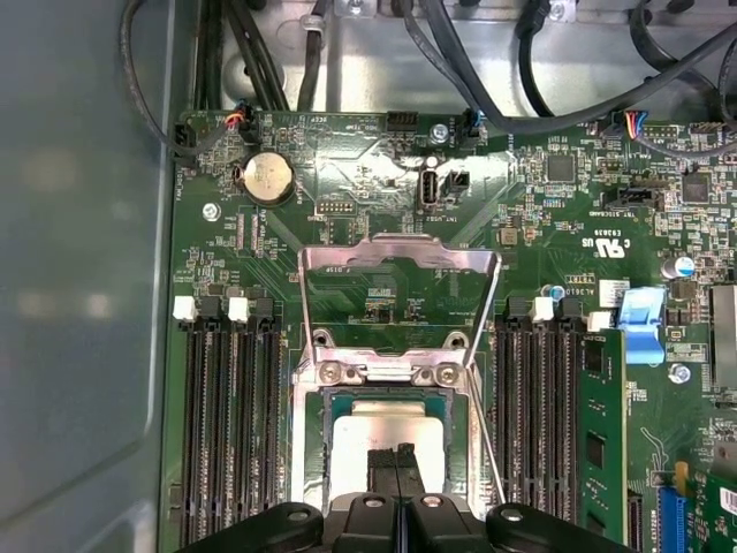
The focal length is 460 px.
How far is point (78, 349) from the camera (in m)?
0.133
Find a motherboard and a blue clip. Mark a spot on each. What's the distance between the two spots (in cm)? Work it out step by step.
Motherboard: at (336, 308), depth: about 18.7 cm
Blue clip: at (640, 310), depth: about 18.3 cm
Offset across the image: about 12.3 cm
Depth offset = 18.7 - 18.3 = 0.4 cm
Total distance = sqrt(offset across the image^2 + depth offset^2) = sqrt(12.3^2 + 0.4^2) = 12.3 cm
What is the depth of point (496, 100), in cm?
20.8
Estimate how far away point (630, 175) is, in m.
0.193
